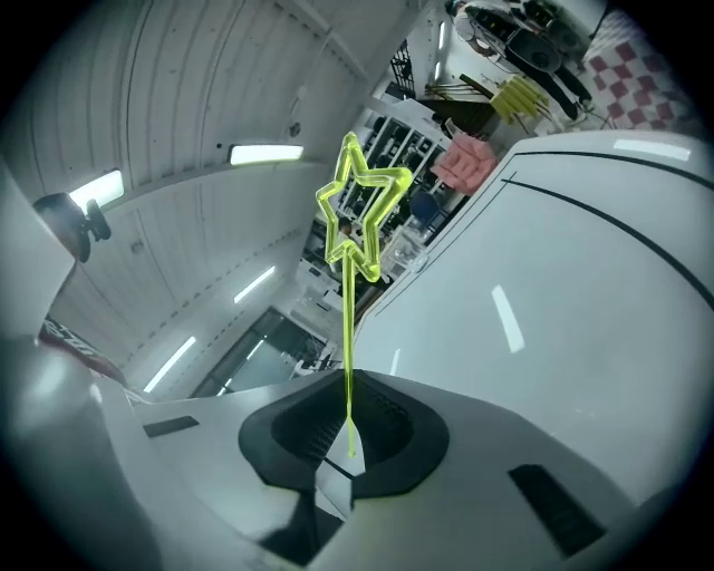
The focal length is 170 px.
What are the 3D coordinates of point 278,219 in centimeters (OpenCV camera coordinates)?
(-159.2, -140.1, 321.0)

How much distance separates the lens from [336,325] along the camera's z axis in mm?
5106

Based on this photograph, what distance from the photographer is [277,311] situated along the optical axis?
16.582ft

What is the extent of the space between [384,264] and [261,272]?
321.4cm

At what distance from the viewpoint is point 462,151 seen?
1.517 meters

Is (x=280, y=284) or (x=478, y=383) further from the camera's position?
(x=280, y=284)

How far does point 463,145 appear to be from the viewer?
1452 mm

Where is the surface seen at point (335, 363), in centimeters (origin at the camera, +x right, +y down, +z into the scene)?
(-50.1, 195.7, 407.6)

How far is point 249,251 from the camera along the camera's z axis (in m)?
2.984

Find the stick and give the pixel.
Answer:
(348, 336)

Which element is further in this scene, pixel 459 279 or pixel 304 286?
pixel 304 286

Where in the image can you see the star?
(359,213)

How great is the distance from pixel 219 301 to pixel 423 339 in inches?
152.79

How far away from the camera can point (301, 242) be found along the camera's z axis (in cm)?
493.4

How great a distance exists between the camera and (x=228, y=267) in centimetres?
263.5

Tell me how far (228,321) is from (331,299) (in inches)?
122.23

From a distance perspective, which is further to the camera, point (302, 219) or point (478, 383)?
point (302, 219)

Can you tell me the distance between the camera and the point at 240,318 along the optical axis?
414.2 centimetres

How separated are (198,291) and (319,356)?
357.7 centimetres
